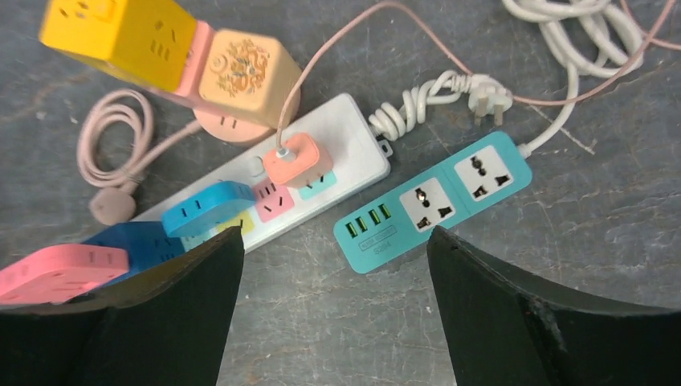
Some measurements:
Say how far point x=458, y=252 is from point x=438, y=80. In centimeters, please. 21.7 centimeters.
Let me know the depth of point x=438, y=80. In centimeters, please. 29.1 centimeters.
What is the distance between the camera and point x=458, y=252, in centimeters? 11.1 centimeters.
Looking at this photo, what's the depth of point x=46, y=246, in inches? 15.2 inches.
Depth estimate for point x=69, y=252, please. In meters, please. 0.214 meters.
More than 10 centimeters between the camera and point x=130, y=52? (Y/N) Y.
